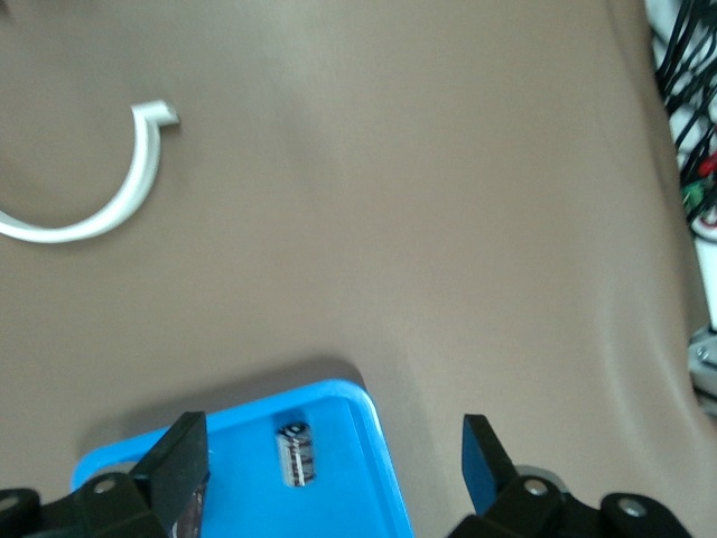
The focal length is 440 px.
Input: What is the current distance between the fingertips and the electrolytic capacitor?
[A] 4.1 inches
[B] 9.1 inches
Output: [B] 9.1 inches
